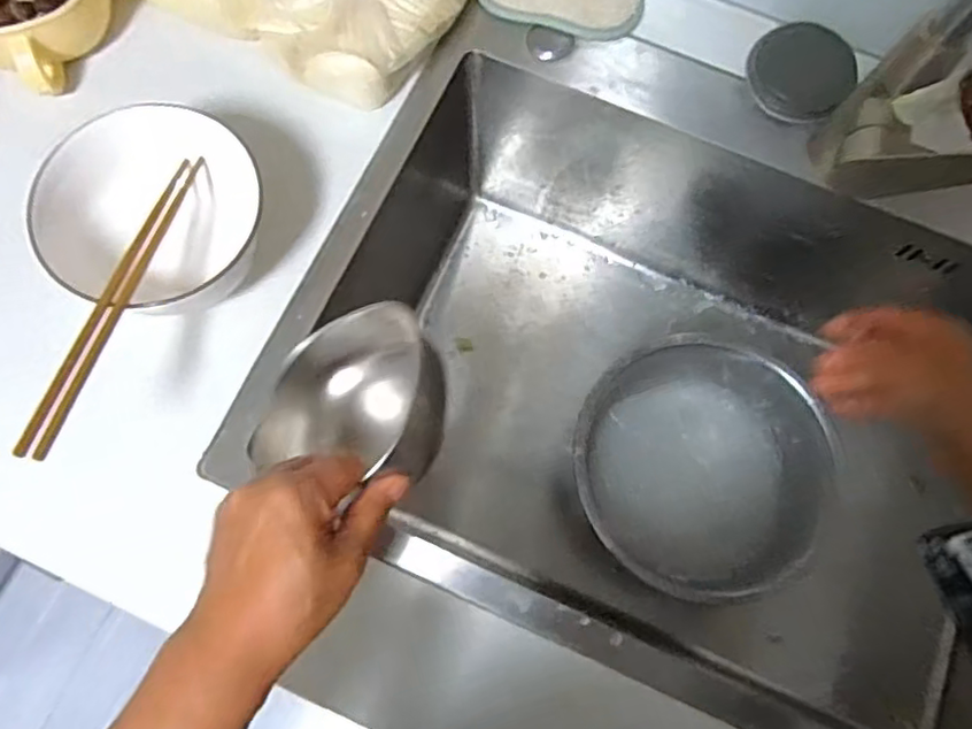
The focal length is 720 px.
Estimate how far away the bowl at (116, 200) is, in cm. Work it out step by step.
Edges: (25, 208), (261, 208)
Real size ≈ 16.1 cm
Size in the image = 261 − 25 = 236 px
Distance from the camera = focal length × real size ÷ size in the image = 720 × 16.1 ÷ 236 = 49.1 cm
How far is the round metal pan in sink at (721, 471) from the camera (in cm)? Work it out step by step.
Edges: (573, 469), (837, 469)
Real size ≈ 23.7 cm
Size in the image = 837 − 573 = 264 px
Distance from the camera = focal length × real size ÷ size in the image = 720 × 23.7 ÷ 264 = 64.6 cm
